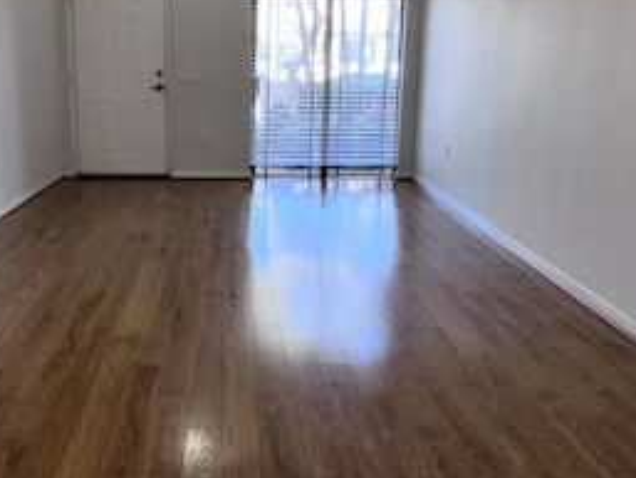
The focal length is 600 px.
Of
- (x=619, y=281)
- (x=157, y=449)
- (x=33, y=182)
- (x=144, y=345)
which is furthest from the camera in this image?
(x=33, y=182)

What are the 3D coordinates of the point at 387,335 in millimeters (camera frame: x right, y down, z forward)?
(260, 380, 2673)

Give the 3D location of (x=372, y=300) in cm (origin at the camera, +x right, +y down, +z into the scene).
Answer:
(23, 27, 303)

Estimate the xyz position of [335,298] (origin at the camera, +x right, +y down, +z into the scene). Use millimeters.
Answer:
(52, 262, 3031)

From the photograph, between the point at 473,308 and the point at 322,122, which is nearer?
the point at 473,308

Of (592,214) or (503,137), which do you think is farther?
(503,137)

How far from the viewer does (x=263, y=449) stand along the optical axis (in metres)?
1.86

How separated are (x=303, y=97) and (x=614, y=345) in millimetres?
3758

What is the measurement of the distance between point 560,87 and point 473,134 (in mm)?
1220

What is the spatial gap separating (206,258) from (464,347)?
5.09 ft

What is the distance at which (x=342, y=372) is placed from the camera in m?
2.34

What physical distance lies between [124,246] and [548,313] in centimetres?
236

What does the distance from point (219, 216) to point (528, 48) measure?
2.33 m

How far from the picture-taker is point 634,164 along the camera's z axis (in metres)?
2.74

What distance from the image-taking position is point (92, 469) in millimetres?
1719

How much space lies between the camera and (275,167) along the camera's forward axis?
5.96m

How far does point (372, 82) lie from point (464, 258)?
2.62 metres

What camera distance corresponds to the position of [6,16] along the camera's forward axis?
4.02 m

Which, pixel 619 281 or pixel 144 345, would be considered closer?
pixel 144 345

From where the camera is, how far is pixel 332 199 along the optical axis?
5079 mm

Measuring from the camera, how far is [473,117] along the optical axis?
4467 millimetres

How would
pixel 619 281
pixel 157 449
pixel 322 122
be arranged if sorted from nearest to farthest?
pixel 157 449
pixel 619 281
pixel 322 122

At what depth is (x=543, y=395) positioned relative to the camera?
2.30 meters
